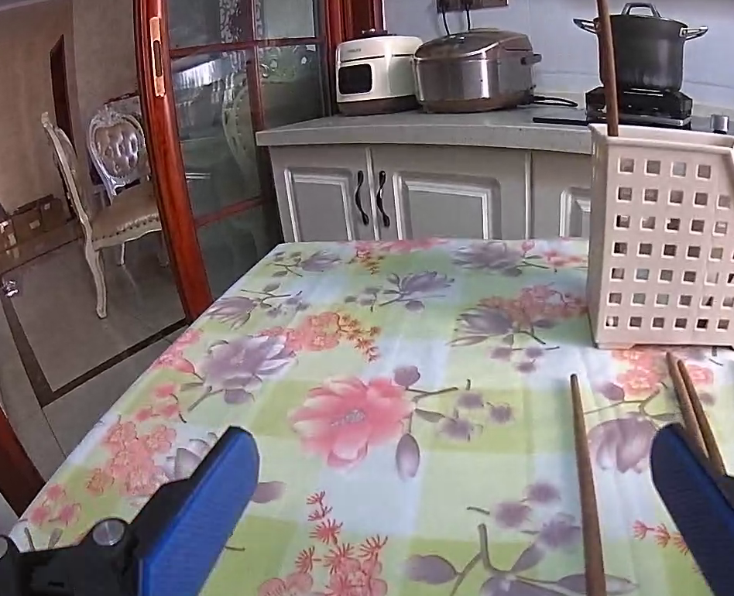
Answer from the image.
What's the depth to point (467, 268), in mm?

461 millimetres.

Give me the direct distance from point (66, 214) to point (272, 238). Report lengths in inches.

My estimate is 161.2 inches.

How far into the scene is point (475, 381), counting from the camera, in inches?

11.7 inches from the camera.

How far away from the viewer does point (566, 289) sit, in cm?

Maybe 39.6 centimetres.

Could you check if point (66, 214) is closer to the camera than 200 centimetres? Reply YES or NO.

NO.

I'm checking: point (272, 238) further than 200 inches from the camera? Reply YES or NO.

NO.

